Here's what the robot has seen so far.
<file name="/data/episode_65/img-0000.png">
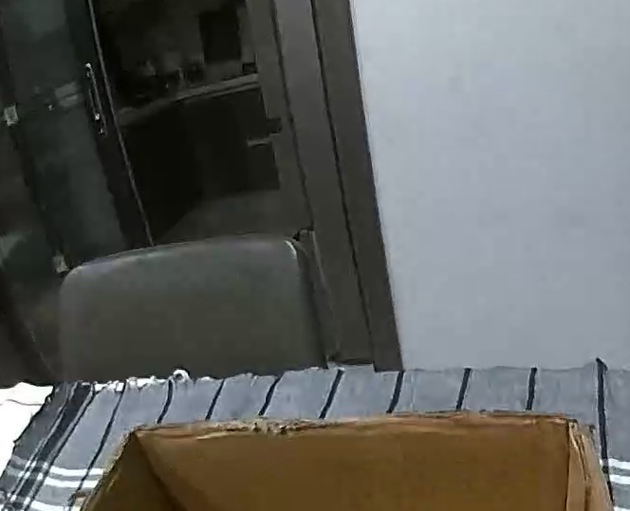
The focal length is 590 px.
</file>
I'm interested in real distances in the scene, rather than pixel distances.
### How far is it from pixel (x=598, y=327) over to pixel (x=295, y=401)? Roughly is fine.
Roughly 1019 mm

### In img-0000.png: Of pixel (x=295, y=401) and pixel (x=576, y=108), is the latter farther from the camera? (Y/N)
Y

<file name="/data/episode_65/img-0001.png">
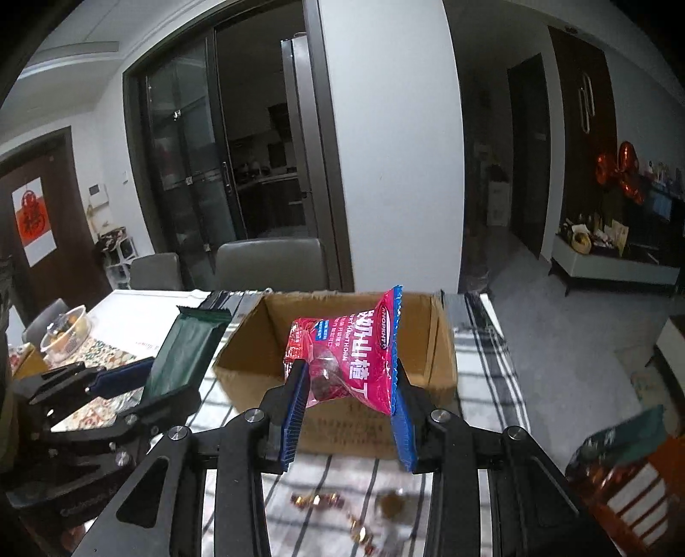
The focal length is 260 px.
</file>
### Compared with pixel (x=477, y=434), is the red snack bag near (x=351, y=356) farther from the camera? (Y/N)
Y

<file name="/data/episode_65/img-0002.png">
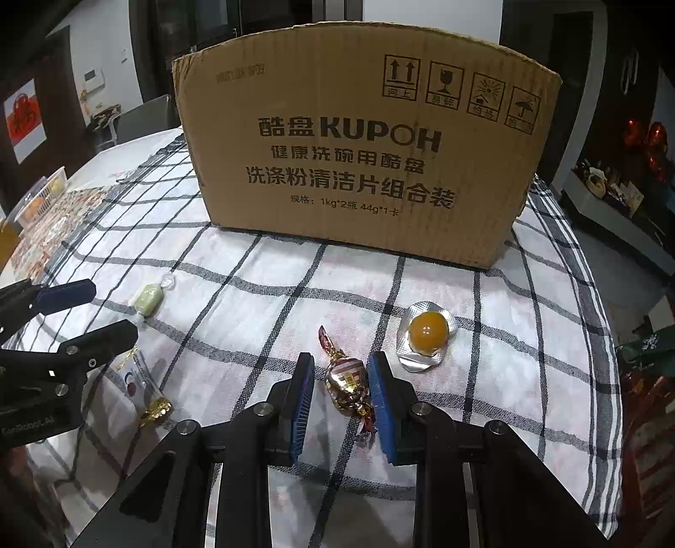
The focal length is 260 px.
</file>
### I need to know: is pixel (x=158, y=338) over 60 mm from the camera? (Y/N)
Y

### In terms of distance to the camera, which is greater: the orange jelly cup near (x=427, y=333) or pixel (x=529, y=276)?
Pixel (x=529, y=276)

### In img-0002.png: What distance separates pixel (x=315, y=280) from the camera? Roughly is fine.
Roughly 179 mm

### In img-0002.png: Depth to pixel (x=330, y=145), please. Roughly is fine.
Roughly 131 mm

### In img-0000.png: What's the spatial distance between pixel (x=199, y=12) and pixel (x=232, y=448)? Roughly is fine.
Roughly 3700 mm

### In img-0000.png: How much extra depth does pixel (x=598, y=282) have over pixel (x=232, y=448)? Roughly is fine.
Roughly 953 mm

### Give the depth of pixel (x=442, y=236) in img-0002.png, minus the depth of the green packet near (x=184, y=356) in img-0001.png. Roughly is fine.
23 mm

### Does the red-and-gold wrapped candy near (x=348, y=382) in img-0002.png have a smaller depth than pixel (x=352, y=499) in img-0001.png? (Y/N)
Y

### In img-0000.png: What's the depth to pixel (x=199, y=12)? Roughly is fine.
Roughly 3496 mm

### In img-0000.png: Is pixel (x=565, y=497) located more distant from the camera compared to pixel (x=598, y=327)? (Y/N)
N

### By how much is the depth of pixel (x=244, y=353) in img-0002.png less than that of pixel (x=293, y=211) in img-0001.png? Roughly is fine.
3191 mm

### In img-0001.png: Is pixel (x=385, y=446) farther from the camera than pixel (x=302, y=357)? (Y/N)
Y

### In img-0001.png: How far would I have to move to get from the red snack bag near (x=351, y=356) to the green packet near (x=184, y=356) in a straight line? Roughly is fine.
Roughly 108 mm

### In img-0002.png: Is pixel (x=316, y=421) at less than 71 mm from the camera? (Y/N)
N

